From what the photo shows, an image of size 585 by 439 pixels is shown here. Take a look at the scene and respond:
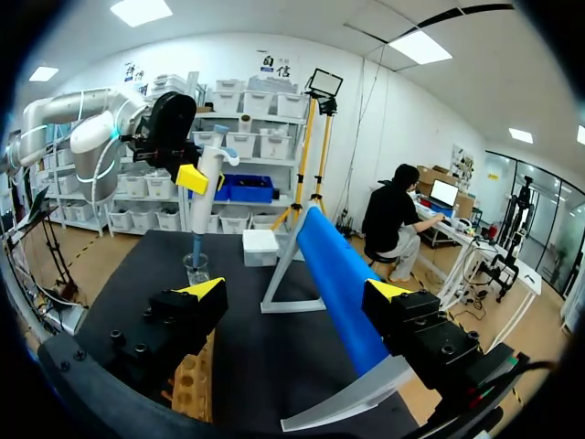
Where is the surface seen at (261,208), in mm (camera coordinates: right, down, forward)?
(-409, -66, 2266)

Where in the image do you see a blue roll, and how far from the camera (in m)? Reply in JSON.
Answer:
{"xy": [335, 274], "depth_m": 0.200}

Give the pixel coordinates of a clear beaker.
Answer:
(191,271)

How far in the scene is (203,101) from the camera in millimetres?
1777

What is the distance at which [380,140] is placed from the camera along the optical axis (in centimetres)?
248.3

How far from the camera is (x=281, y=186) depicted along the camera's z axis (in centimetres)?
242.6

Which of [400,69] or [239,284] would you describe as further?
[400,69]

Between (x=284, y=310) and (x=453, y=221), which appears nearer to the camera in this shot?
(x=284, y=310)

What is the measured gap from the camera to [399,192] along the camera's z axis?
54.27 inches

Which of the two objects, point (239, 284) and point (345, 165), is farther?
point (345, 165)

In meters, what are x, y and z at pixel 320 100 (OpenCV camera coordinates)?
(0.253, -1.199, 1.783)

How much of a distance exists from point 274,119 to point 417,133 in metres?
2.459

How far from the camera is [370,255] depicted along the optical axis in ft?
5.044

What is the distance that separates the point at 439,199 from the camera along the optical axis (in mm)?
1665

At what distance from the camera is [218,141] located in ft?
0.660

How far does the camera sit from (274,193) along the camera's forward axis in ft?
6.411

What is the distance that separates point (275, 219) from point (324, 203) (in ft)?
2.514

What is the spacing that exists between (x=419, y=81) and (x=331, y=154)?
2083 mm

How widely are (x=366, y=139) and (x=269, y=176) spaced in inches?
56.23
